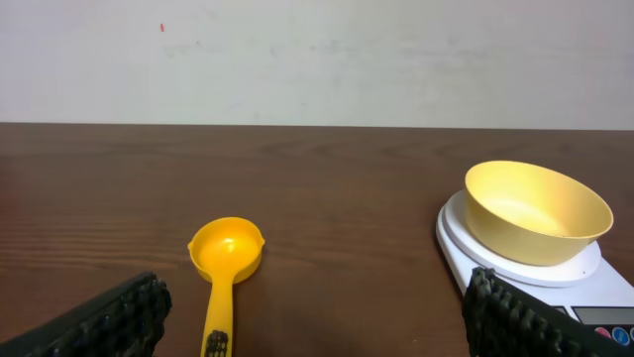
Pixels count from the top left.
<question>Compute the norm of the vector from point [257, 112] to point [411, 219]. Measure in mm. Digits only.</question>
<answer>357</answer>
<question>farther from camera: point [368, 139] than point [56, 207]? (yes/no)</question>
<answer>Yes.</answer>
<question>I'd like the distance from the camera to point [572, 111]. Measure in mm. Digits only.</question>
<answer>642</answer>
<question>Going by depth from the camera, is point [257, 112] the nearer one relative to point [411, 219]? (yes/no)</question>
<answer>No.</answer>
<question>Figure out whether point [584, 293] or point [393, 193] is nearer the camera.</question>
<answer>point [584, 293]</answer>
